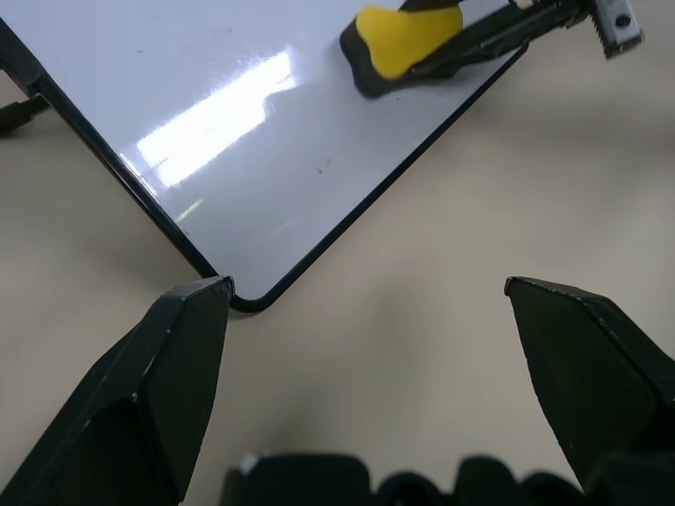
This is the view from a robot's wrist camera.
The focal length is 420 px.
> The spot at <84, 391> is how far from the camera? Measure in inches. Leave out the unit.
2.4
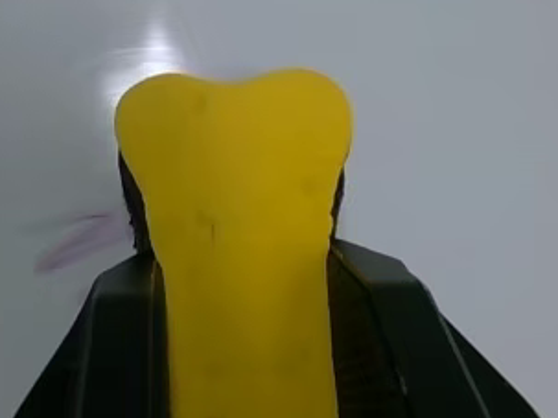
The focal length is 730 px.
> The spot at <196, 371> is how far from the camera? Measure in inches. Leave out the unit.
3.4
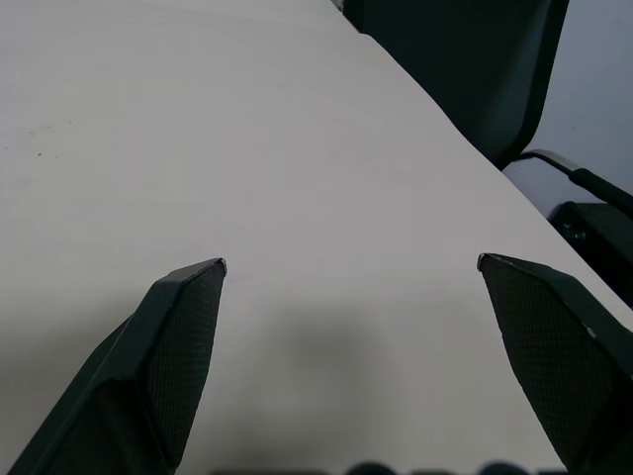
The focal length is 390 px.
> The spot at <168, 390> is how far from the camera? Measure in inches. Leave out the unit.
2.7
